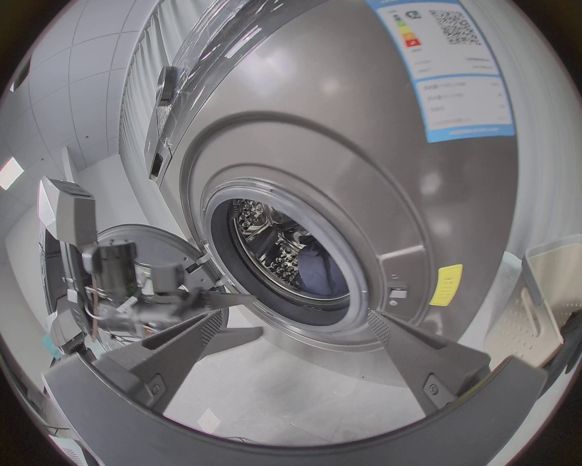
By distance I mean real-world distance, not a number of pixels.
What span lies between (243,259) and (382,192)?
366 millimetres

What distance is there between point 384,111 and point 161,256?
43.6 cm

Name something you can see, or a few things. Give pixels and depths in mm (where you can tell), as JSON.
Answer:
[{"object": "laundry basket", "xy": [545, 303]}, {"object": "blue garment", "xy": [317, 270], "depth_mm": 458}]

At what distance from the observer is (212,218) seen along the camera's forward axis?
260 mm

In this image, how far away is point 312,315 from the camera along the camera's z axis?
1.076ft

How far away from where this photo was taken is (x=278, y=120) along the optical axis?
0.365 feet

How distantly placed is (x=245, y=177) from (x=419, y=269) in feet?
0.668

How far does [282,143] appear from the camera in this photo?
0.125 m

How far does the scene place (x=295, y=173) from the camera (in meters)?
0.138

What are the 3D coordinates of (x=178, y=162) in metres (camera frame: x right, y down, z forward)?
(-0.186, -0.115, 0.214)

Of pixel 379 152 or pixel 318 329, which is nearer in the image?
pixel 379 152

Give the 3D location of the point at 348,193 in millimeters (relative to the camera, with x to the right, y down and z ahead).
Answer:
(46, -31, 122)

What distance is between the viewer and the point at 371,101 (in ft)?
0.236

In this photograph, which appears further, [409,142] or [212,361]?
[212,361]

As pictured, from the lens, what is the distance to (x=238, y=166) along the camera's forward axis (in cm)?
17.2

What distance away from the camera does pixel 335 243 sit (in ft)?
0.495

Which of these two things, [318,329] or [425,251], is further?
[318,329]

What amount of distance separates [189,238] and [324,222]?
375 mm
